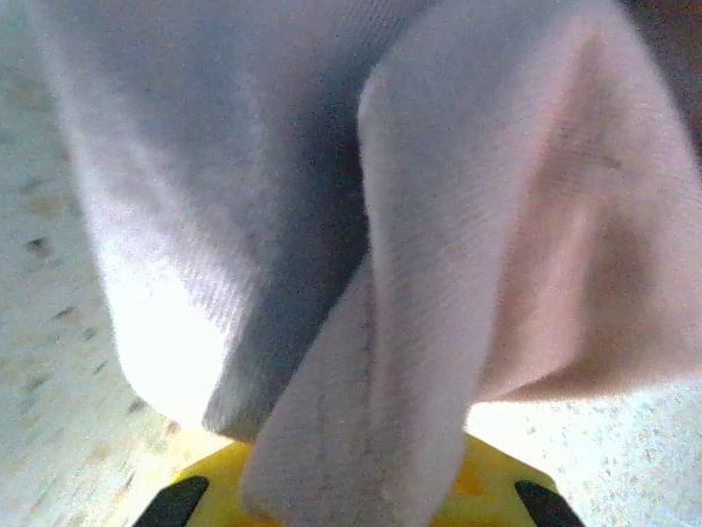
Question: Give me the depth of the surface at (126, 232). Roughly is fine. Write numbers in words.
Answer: Eight centimetres

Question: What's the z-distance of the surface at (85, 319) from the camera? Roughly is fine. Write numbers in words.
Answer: Eight centimetres

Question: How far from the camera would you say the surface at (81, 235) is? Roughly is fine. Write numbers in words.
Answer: Eight centimetres

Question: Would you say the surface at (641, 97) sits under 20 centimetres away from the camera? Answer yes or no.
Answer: Yes

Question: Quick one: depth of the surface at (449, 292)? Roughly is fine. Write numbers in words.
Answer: Six centimetres

